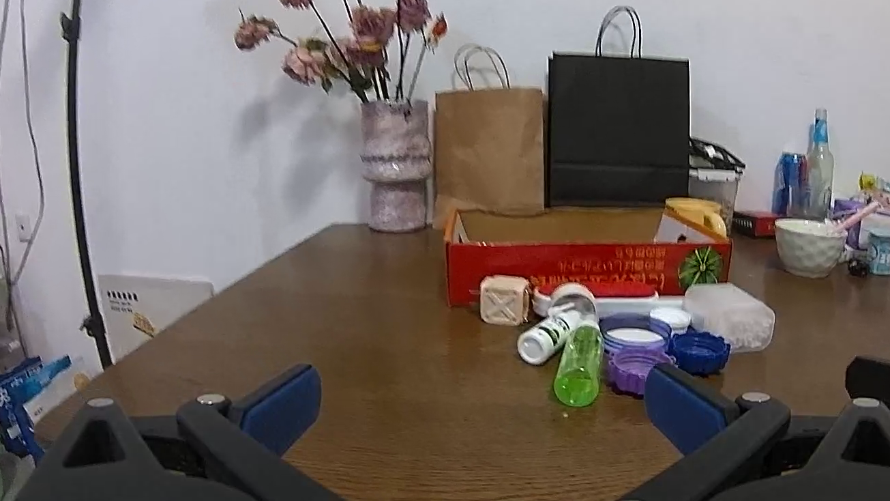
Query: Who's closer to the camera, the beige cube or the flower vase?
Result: beige cube
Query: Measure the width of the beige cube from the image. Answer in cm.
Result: 4.9
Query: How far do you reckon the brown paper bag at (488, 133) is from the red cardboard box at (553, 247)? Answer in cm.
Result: 44.4
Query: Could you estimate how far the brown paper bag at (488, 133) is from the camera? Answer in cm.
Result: 91.6
